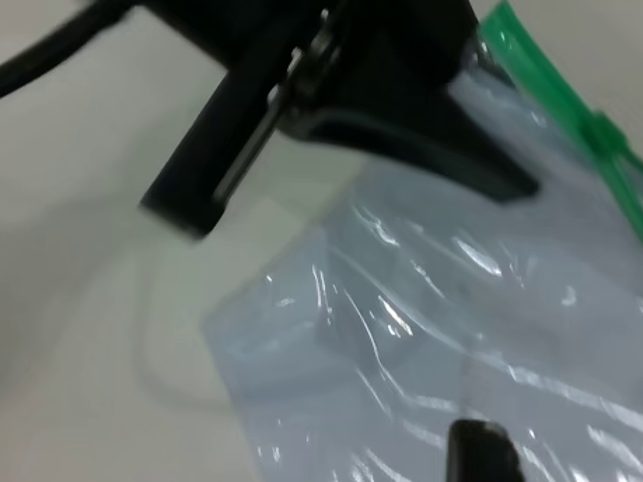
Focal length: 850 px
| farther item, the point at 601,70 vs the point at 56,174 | point at 56,174 |
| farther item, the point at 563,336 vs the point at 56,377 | point at 56,377 |
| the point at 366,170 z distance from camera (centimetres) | 39.4 |
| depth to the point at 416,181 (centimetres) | 38.2 |
